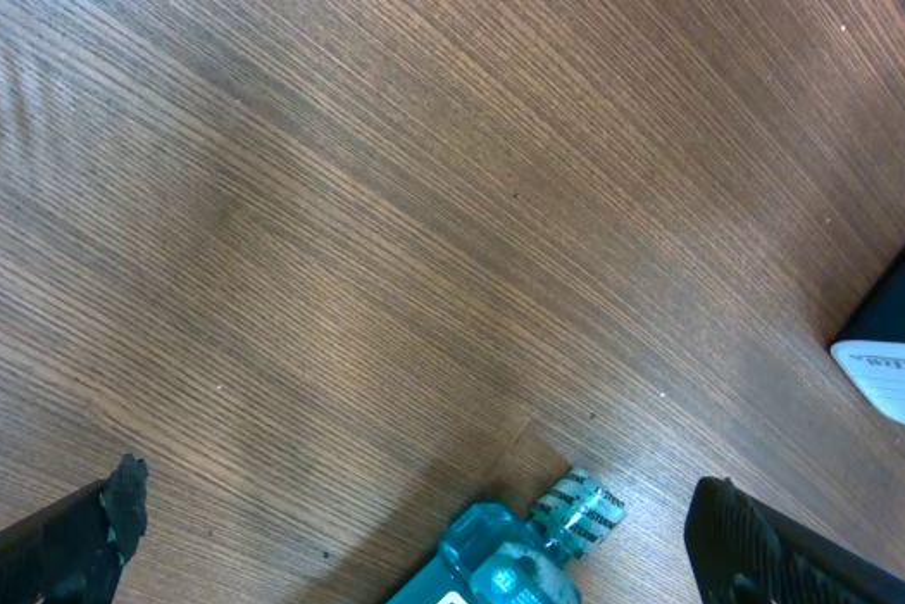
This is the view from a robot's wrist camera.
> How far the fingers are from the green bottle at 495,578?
168 millimeters
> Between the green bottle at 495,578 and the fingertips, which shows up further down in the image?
the green bottle at 495,578
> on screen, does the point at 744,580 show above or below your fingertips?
below
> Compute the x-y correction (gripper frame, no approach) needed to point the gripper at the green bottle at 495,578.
right by 38 millimeters, down by 135 millimeters
